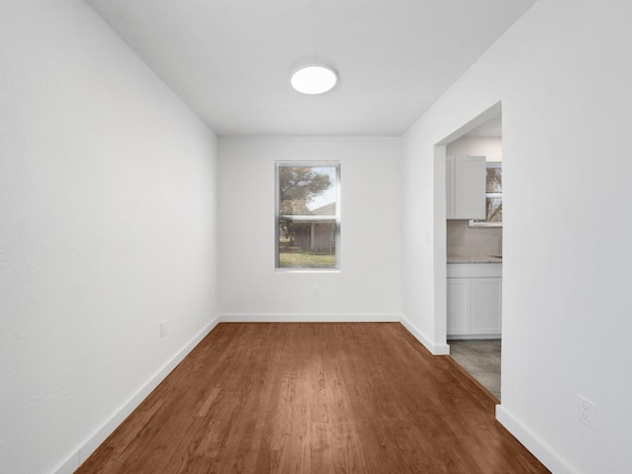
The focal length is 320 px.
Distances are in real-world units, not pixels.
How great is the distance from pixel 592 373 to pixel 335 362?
6.50 ft

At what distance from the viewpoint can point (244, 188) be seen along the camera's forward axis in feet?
14.4

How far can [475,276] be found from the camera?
3.61m

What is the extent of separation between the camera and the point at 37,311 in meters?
1.43

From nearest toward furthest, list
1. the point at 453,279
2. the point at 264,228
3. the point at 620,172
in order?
the point at 620,172
the point at 453,279
the point at 264,228

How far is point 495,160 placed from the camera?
438cm

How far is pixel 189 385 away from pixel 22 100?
7.14 ft

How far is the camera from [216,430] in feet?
6.50

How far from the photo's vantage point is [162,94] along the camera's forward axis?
271cm

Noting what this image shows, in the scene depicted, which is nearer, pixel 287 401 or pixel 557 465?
pixel 557 465

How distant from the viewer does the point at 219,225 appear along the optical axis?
4.37m

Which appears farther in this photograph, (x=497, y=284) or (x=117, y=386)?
(x=497, y=284)

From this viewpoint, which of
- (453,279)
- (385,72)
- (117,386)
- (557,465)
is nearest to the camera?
(557,465)

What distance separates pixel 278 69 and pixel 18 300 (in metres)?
2.22

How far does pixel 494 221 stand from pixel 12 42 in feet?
15.8

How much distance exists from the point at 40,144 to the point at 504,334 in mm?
2803

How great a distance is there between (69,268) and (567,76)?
105 inches

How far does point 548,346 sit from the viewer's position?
1.75m

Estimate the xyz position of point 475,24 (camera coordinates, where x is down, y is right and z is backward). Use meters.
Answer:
(-1.31, 0.99, -2.03)

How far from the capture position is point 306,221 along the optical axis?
14.9 ft

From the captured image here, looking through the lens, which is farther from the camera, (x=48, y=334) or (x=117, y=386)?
(x=117, y=386)

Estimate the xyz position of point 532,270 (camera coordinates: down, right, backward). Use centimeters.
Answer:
(19, 123, -188)

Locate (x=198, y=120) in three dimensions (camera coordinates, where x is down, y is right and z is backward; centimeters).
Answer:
(-131, -133, -360)
